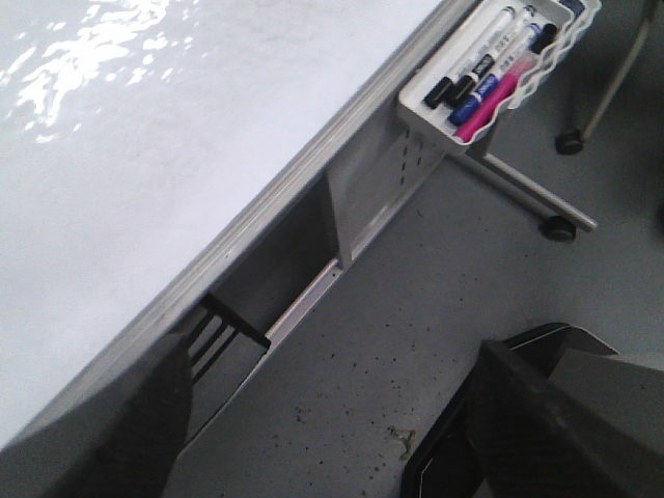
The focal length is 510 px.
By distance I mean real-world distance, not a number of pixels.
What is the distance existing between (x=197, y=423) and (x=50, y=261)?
16.13 inches

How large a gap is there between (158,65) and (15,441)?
0.670ft

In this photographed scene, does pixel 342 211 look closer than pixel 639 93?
Yes

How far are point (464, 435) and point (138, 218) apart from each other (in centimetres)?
80.3

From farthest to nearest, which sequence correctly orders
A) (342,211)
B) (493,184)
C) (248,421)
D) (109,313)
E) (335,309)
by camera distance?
(493,184), (335,309), (248,421), (342,211), (109,313)

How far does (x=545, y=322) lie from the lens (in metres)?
1.09

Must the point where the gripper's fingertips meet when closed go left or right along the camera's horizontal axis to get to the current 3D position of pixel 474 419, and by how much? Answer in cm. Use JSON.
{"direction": "right", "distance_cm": 3.1}

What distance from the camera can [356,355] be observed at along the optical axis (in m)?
1.09

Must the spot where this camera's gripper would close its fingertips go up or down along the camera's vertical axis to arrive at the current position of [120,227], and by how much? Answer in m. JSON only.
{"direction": "up", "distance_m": 0.033}

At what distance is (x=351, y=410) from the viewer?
1.05m

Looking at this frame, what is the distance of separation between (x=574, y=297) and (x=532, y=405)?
1.14 m

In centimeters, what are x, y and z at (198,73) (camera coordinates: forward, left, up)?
(27.3, 7.1, 8.2)

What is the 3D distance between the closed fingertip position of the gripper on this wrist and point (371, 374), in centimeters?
100.0

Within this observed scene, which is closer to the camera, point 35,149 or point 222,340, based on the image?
point 35,149

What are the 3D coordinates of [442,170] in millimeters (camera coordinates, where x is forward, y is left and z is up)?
(1235, -265, 139)

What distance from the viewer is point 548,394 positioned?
0.292 ft

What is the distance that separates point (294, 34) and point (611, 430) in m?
0.27

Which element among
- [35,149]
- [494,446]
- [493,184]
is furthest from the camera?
[493,184]

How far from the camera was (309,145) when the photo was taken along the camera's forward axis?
1.056ft

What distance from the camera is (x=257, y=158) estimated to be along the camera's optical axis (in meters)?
0.30

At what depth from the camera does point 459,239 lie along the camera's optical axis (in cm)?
117.1

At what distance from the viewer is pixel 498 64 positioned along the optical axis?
0.52 m

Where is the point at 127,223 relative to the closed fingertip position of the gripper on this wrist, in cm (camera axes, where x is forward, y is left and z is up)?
(15.1, 10.7, 3.5)

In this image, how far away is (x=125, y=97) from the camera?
0.25 metres

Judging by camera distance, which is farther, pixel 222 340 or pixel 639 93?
pixel 639 93

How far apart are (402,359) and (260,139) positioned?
0.87m

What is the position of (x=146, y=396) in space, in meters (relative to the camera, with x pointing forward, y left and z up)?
(0.087, 0.031, -0.028)
